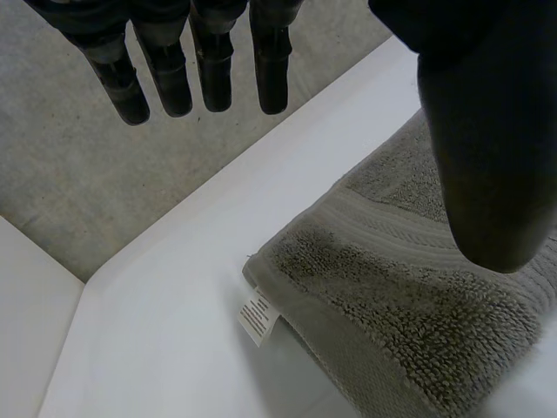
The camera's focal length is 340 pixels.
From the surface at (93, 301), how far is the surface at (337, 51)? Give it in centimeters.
63.3
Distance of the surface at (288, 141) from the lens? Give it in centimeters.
56.1
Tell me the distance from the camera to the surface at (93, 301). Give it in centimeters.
50.8
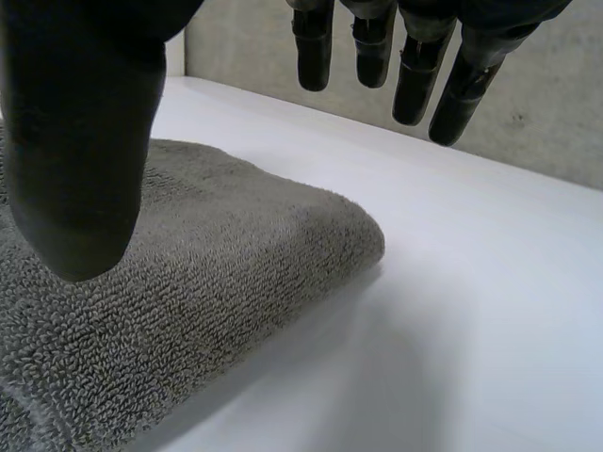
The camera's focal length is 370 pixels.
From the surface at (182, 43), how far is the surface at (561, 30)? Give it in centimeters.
79.4
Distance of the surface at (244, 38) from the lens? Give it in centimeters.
83.9
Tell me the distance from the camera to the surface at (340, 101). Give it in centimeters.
75.9
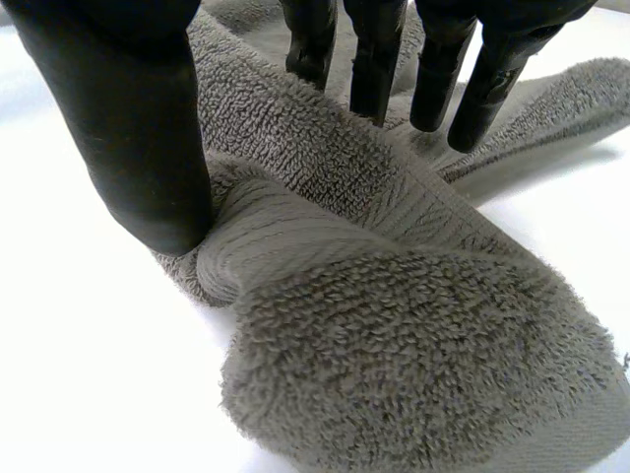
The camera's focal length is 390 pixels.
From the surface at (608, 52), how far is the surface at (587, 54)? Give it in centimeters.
3.0
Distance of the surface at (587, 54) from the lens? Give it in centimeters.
42.5
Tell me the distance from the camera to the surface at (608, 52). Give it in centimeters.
43.2
